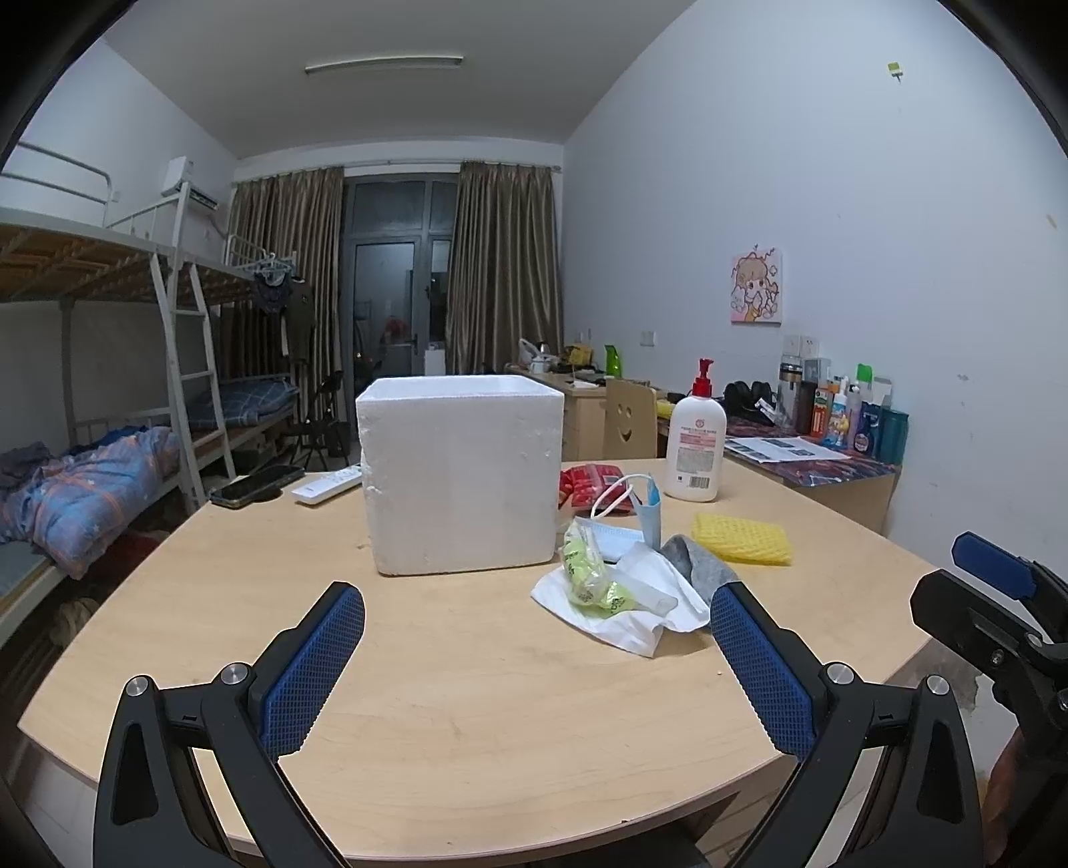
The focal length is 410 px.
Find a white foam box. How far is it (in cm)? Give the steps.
Pixel: (461, 456)
Endpoints: (363, 478), (559, 470)
Apparent size = √((559 - 363)² + (478 - 470)²) = 196 px
Physical size ≈ 16.6 cm
Depth = focal length · physical size / apparent size = 410 · 16.6 / 196 = 34.7 cm
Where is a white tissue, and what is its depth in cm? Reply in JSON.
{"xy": [632, 631], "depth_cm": 26.5}
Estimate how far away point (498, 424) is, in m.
0.329
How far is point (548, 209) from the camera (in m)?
3.405
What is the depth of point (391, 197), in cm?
318.5
